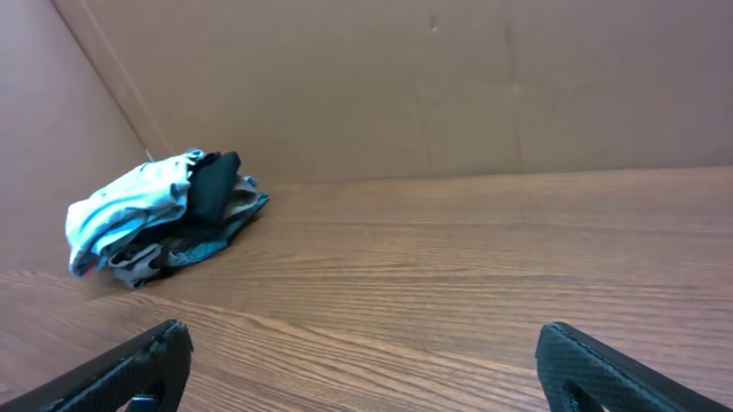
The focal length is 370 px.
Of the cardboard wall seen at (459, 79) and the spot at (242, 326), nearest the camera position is the spot at (242, 326).
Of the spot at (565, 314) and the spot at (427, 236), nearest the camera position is the spot at (565, 314).
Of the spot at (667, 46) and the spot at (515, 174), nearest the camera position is the spot at (667, 46).
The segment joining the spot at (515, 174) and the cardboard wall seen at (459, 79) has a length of 17.5 cm.
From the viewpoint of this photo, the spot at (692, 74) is 45.4 cm away.
